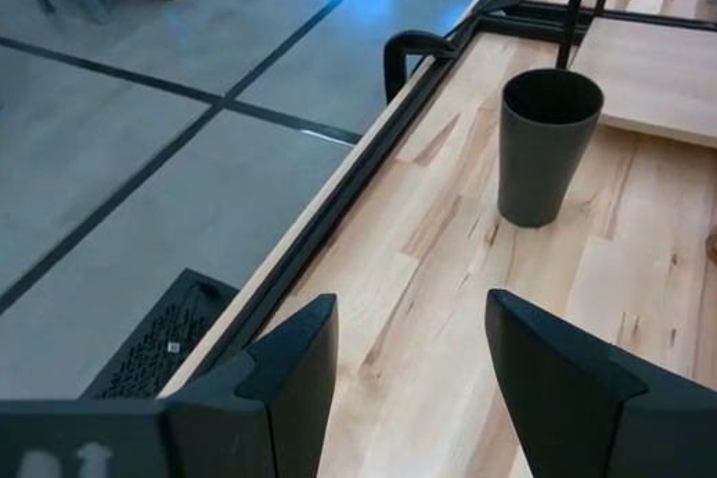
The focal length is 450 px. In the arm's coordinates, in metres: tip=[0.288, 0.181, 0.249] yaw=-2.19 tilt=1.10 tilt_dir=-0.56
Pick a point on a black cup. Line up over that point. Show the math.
Black cup: pixel (552, 99)
Where the gripper would land: below the picture
Offset right in the picture ≈ 0.137 m
Offset up in the picture ≈ 0.292 m
Picture right, in the arm's axes = (cos(yaw), sin(yaw)) = (cos(-2.19), sin(-2.19)) = (-0.580, -0.814)
Picture up, in the arm's axes = (-sin(yaw), cos(yaw)) = (0.814, -0.580)
Move = offset right · picture right + offset up · picture up = 0.137 · (-0.580, -0.814) + 0.292 · (0.814, -0.580) = (0.158, -0.281) m
New position = tip + move = (0.288, 0.181) + (0.158, -0.281) = (0.446, -0.100) m
Length of the move = √(0.158² + (-0.281)²) = 0.322 m
Lined up before the move (within 0.02 m)? 0.322 ≥ 0.02, so no
